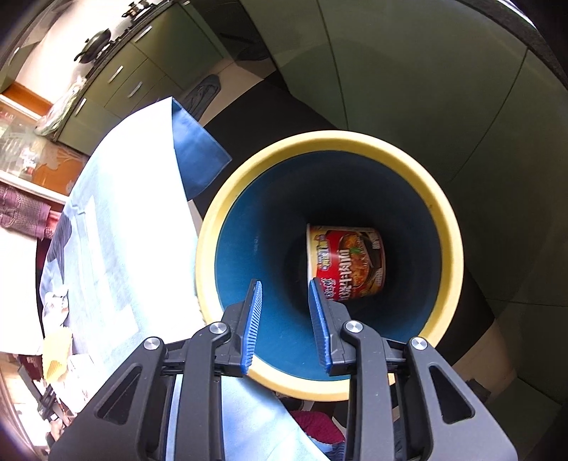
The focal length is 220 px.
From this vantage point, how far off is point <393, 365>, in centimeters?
6.3 centimeters

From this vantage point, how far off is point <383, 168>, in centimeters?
18.0 centimeters

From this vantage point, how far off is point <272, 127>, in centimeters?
100.0 centimeters

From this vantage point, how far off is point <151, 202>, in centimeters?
21.3 centimeters

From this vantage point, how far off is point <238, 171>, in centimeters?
21.0 centimeters

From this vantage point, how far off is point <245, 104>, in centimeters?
112.1 centimeters

